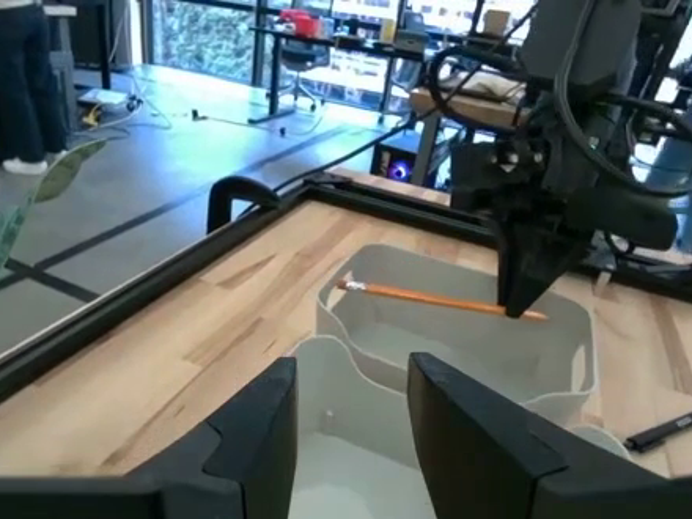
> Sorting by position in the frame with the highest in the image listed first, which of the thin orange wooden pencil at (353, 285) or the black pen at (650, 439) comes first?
the thin orange wooden pencil
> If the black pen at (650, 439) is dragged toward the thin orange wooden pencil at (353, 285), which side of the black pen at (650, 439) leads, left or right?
left
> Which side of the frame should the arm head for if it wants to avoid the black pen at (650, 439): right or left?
left
